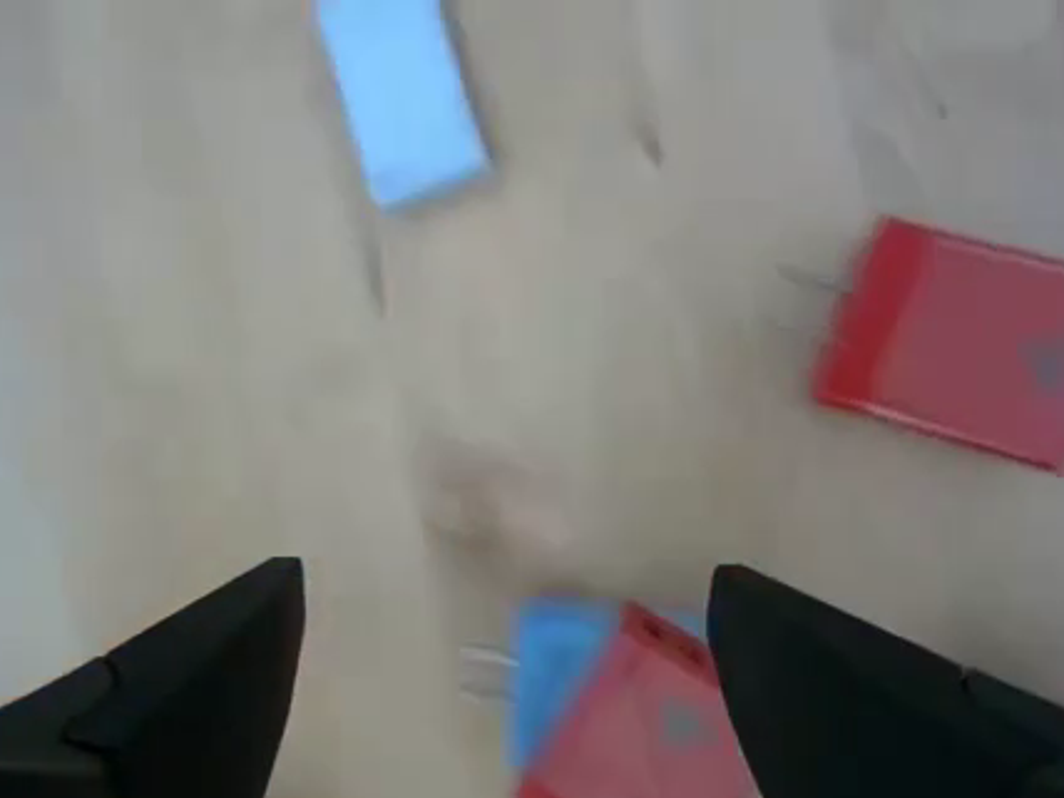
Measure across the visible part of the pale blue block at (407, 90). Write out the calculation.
Physical span: about 3.5 cm
Opposite edges: (345, 110), (461, 74)
Apparent span = sqrt((461 - 345)^2 + (110 - 74)^2) = 121 px
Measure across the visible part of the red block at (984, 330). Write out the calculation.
Physical span: about 4.4 cm
Opposite edges: (952, 440), (1009, 247)
Apparent span = sqrt((1009 - 952)^2 + (440 - 247)^2) = 201 px
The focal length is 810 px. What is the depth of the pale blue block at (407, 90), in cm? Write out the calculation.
Depth = focal length * physical span / apparent span = 810 * 3.5 / 121 = 23.4 cm
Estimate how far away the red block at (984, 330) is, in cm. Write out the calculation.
Depth = focal length * physical span / apparent span = 810 * 4.4 / 201 = 17.7 cm
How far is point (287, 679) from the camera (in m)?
0.099
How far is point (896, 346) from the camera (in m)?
0.185
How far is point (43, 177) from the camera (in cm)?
28.6
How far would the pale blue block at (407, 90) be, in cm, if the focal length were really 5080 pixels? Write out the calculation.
Depth = focal length * physical span / apparent span = 5080 * 3.5 / 121 = 146.9 cm
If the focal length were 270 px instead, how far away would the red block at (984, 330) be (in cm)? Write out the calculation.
Depth = focal length * physical span / apparent span = 270 * 4.4 / 201 = 5.9 cm
